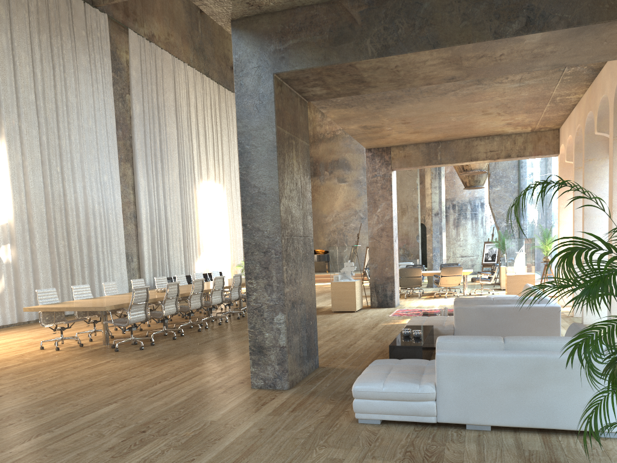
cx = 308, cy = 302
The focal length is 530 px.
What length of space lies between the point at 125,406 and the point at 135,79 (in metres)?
14.7

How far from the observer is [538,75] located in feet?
25.2

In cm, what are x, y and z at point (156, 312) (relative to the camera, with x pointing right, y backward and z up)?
(-280, -975, -17)

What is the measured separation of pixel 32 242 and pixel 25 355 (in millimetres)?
5501

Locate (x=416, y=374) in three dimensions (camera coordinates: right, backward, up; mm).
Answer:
(932, -4589, -614)

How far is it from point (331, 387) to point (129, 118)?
14361mm

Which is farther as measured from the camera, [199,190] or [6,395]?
[199,190]

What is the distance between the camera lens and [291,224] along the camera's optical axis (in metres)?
5.79

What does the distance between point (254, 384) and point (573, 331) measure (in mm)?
3185

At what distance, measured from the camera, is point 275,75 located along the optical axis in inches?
212

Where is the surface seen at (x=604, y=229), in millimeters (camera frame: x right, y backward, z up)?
(4955, -8878, 1236)

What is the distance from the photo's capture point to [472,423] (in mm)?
4179

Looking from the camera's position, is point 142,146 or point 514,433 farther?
point 142,146

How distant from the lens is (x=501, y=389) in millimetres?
4082

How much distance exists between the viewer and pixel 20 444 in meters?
4.34

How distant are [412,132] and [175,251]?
10.7 meters

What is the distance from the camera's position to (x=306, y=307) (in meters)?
6.26

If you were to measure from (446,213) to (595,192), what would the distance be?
54.7ft

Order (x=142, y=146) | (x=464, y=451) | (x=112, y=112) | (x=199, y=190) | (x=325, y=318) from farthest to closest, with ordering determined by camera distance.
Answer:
(x=199, y=190) > (x=142, y=146) > (x=112, y=112) > (x=325, y=318) > (x=464, y=451)

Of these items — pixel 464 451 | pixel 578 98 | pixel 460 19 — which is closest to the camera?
pixel 464 451

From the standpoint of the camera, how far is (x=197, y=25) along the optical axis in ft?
69.2

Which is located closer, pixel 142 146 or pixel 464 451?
pixel 464 451

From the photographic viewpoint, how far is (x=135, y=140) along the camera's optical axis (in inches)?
667
